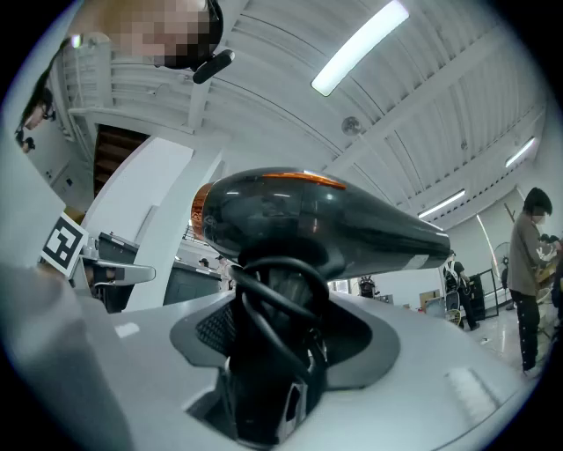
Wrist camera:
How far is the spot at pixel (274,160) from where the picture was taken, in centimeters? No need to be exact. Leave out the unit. 178
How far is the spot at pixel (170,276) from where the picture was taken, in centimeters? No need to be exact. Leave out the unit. 87
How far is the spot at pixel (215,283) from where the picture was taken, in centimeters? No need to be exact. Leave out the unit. 114
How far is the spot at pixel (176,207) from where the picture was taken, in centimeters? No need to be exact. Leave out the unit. 86
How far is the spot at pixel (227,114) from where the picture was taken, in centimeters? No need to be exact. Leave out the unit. 122
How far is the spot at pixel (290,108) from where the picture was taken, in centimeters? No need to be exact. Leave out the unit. 117
